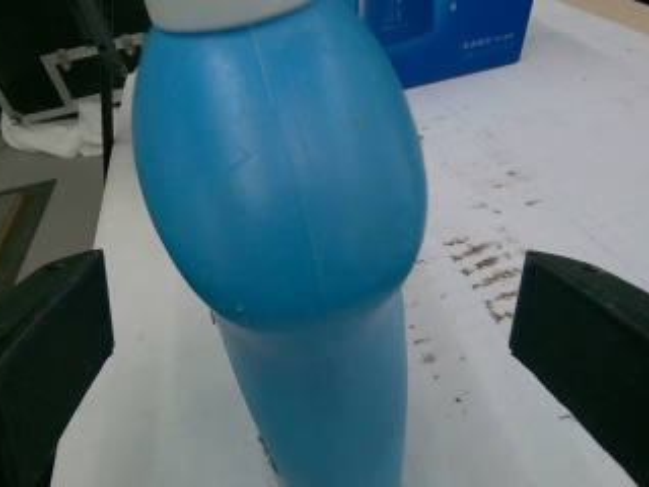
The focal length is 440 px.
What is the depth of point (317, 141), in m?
0.064
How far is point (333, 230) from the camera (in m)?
0.065
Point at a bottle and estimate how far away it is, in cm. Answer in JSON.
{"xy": [293, 234], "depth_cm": 6.5}
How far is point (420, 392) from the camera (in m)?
0.199
